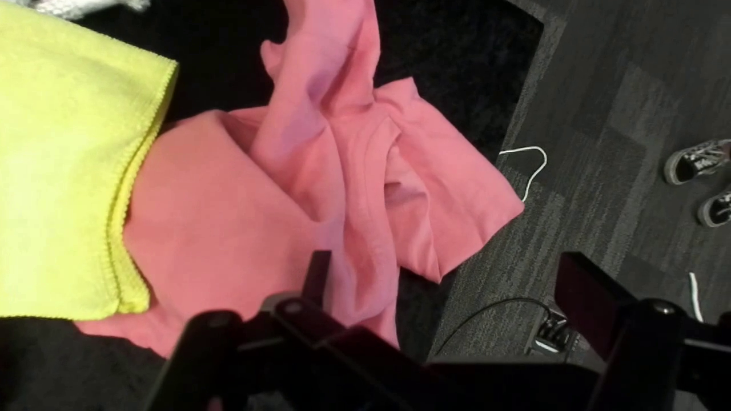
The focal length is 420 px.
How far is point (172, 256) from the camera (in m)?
0.183
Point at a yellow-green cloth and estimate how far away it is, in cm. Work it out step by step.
Position in the image: (84, 84)
Edge pixels: (88, 30), (88, 319)
Size in pixels = 319 - 30 = 289 px
True size ≈ 15.3 cm
Distance = focal length · true size / size in pixels = 420 · 15.3 / 289 = 22.2 cm
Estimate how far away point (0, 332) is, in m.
0.230
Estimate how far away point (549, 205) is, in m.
1.314
